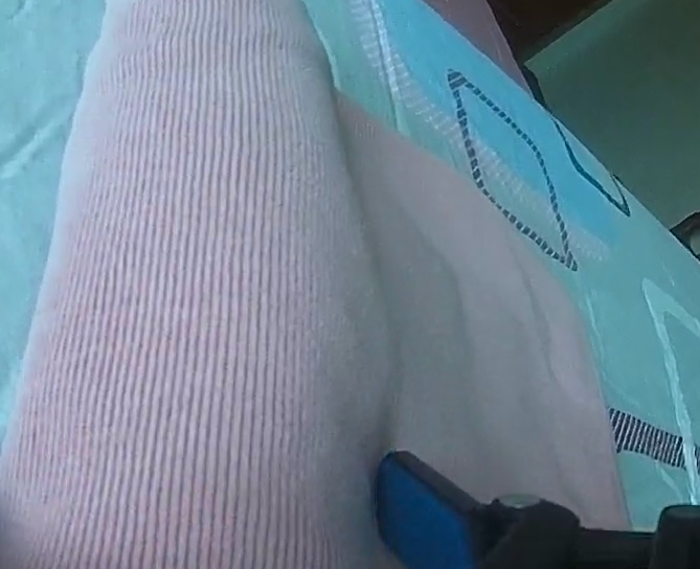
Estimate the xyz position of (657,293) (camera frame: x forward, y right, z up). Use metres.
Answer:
(0.569, 0.239, -0.007)

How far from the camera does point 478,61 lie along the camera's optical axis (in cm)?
49.5

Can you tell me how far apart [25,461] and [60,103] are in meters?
0.111

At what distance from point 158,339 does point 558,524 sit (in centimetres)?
7.4

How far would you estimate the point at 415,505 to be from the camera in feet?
0.416

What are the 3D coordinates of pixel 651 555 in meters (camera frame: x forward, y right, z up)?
(0.088, 0.039, -0.033)

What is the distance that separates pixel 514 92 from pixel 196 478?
46.1 cm

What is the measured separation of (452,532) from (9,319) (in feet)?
0.330

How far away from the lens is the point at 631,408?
42.6cm

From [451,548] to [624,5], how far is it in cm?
362.5

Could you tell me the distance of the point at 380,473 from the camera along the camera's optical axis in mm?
142

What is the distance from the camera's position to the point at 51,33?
203 millimetres

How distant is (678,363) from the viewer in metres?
0.527

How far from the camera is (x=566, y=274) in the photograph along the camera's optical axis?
43.1cm

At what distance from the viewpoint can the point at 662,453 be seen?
43.5 centimetres

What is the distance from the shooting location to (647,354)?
1.584 feet

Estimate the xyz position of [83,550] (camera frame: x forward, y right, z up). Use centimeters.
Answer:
(11.1, -4.0, -4.2)

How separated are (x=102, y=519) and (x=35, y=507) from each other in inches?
0.47
